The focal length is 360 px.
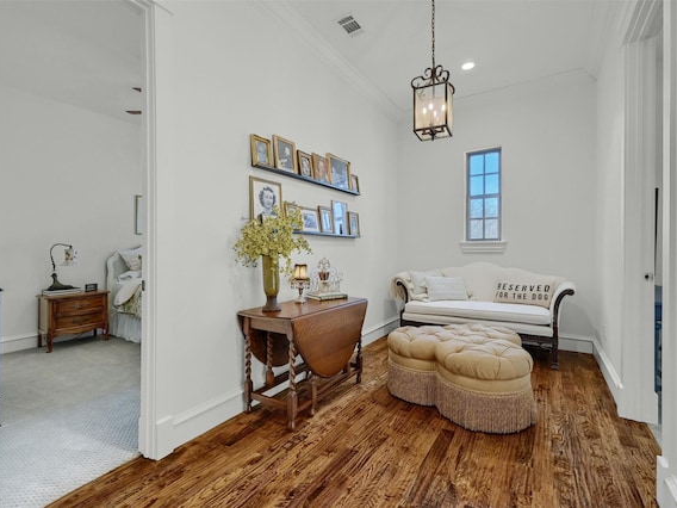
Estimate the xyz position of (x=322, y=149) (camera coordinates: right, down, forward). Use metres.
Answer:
(-0.14, -0.93, 3.18)

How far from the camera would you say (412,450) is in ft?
6.05

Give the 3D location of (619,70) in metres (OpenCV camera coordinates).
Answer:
(1.90, -1.24, 2.40)

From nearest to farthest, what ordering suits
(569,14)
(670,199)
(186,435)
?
1. (670,199)
2. (186,435)
3. (569,14)

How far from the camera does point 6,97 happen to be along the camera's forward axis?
3.70 m

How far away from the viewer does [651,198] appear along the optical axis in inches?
84.6

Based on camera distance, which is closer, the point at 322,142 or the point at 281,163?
the point at 281,163

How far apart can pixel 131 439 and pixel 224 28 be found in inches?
97.7

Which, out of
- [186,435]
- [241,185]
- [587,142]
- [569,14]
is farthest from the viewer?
[587,142]

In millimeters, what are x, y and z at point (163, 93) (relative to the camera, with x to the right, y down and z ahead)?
(-898, -825, 1832)

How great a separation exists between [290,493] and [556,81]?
14.6ft

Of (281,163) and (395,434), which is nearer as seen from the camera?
(395,434)

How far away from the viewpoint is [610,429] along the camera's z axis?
6.63 feet

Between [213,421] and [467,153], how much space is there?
12.9 ft

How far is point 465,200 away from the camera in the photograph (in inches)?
172

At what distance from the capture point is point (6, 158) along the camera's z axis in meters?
3.72

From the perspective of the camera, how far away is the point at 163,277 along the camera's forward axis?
1832 millimetres

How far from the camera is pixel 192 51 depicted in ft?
6.60

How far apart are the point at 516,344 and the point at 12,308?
191 inches

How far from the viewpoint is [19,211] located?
150 inches

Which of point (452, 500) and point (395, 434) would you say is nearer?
point (452, 500)

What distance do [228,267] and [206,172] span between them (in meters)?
0.59

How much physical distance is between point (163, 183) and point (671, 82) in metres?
2.23
